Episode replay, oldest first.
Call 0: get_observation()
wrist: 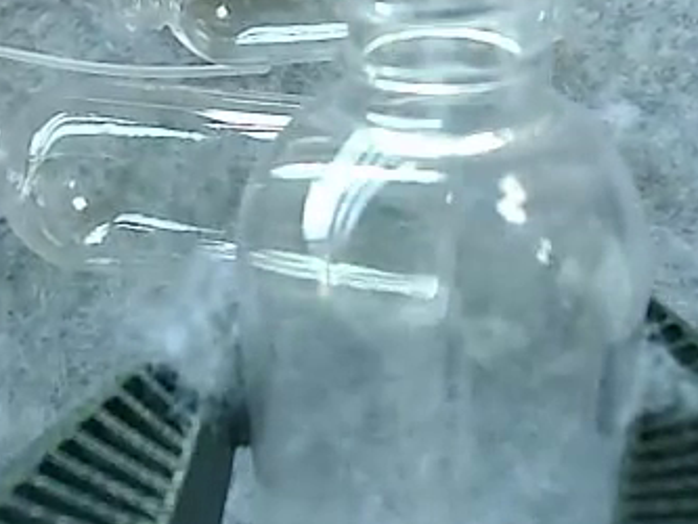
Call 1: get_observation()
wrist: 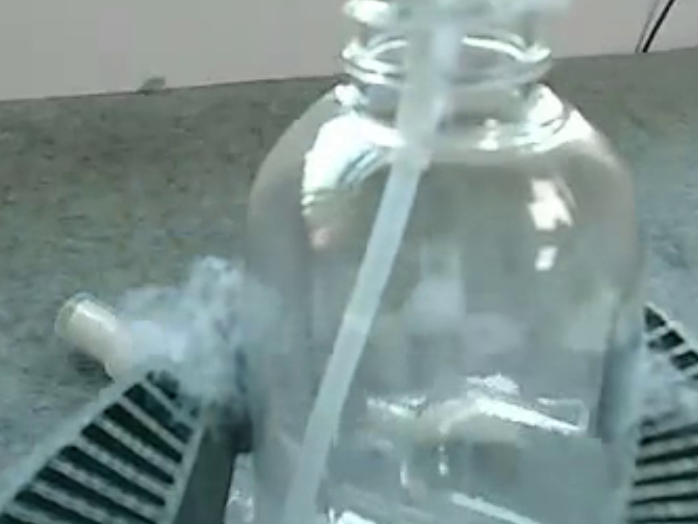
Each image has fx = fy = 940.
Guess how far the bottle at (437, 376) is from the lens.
~4.0 in
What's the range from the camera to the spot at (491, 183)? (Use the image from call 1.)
~3.8 in
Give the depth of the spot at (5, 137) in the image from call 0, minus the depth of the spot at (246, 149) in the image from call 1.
-9.2 in
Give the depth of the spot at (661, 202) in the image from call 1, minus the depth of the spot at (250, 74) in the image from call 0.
10.3 in
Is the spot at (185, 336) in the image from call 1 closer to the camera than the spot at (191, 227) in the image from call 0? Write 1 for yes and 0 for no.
1
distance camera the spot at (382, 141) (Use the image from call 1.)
~3.8 in
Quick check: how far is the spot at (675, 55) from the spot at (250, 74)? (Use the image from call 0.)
~4.1 in
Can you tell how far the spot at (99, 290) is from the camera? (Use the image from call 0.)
~8.2 in
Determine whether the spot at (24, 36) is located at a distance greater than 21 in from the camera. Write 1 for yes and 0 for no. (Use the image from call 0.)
0
